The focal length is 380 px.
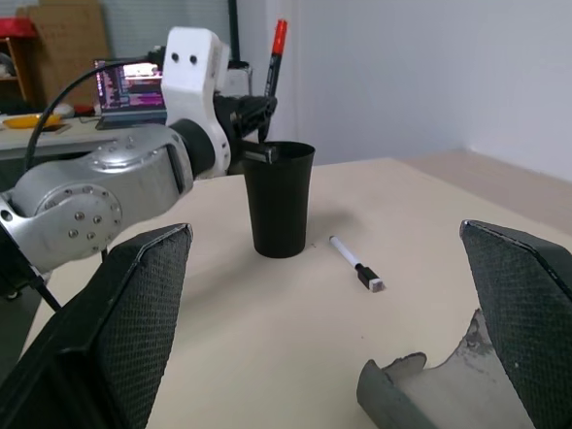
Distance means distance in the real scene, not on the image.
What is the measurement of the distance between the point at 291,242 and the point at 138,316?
0.361 meters

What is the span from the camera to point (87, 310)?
6.1 cm

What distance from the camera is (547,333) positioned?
0.223 feet

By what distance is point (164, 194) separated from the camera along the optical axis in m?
0.274

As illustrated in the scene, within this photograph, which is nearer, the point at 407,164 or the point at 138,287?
the point at 138,287

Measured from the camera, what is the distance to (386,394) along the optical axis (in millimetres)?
236

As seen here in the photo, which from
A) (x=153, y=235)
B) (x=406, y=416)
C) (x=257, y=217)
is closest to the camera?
(x=153, y=235)

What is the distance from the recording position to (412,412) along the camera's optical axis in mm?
221

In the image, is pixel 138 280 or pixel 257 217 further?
pixel 257 217

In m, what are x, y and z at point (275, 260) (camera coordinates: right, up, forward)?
(-0.012, -0.052, 0.432)

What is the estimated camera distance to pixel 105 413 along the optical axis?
6.1 cm

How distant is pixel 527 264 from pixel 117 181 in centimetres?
23.4

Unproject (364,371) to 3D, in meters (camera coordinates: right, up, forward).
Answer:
(0.053, -0.105, 0.254)

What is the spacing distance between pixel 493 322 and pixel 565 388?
2.3 cm

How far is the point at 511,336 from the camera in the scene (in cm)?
7.9

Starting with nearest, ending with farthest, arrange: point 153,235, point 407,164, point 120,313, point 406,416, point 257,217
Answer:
point 120,313, point 153,235, point 406,416, point 257,217, point 407,164

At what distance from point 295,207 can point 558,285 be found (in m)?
0.347

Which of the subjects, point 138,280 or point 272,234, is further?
point 272,234

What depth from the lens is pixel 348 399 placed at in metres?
0.259

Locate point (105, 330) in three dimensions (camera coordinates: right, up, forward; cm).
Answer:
(-2.8, -1.8, 5.9)

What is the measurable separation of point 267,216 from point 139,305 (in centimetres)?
34.3

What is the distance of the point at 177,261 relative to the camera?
9.2 centimetres

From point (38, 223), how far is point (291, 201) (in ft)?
0.776
